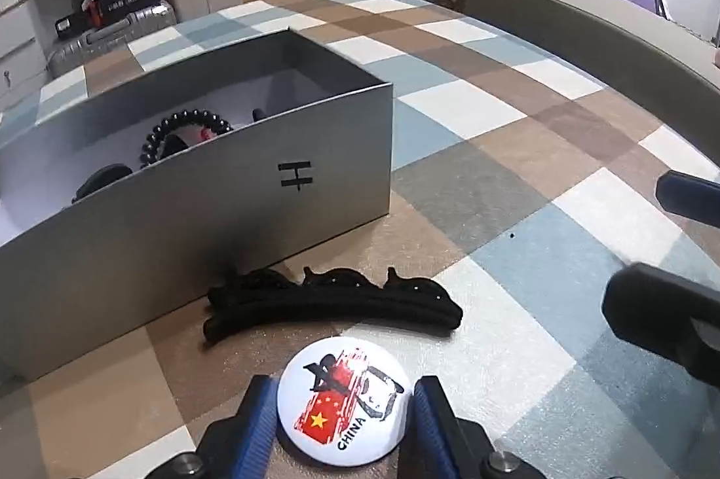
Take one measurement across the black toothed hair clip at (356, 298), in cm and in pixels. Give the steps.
Physical size ≈ 8.7 cm
Endpoints: (210, 307), (448, 294)
Apparent size = √((448 − 210)² + (307 − 294)²) = 238 px
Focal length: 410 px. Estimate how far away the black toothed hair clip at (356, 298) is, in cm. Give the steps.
Distance = focal length × physical size ÷ apparent size = 410 × 8.7 ÷ 238 = 15.0 cm
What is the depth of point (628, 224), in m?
0.17
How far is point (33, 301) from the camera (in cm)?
11.0
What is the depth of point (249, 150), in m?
0.12
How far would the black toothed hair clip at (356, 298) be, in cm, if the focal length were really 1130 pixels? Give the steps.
Distance = focal length × physical size ÷ apparent size = 1130 × 8.7 ÷ 238 = 41.3 cm
